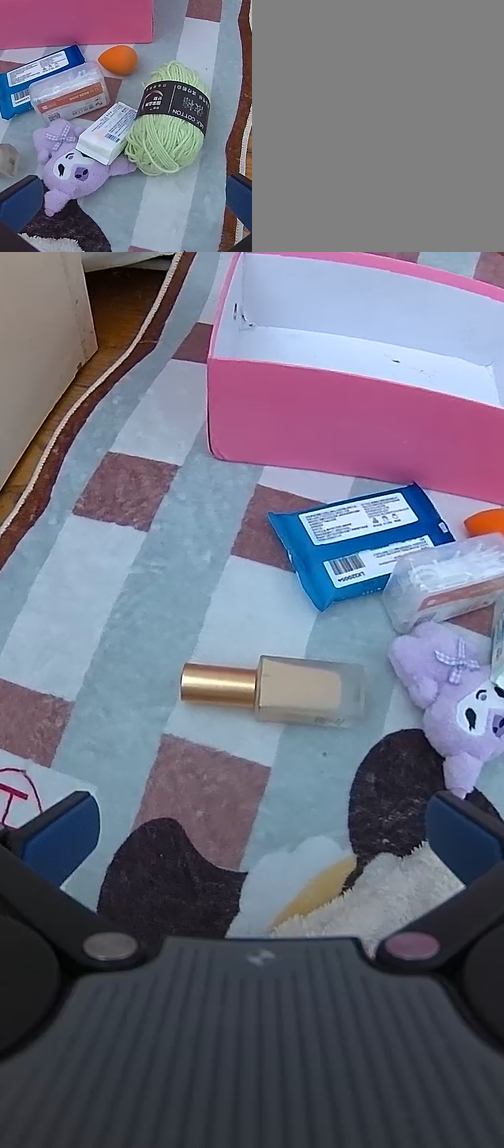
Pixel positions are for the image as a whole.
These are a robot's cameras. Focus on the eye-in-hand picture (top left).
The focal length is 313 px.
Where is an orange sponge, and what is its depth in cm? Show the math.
Pixel: (118, 60)
Edges: (110, 47), (129, 74)
Size in pixels = √((129 − 110)² + (74 − 47)²) = 33 px
Real size ≈ 4.3 cm
Distance = focal length × real size ÷ size in pixels = 313 × 4.3 ÷ 33 = 40.8 cm
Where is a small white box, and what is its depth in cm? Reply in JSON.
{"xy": [105, 133], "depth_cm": 33.2}
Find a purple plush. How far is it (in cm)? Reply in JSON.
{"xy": [74, 171], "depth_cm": 32.6}
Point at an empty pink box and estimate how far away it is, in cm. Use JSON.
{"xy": [61, 16], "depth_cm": 39.7}
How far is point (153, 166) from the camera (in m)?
0.312
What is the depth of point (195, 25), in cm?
46.2
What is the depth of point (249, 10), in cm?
47.3
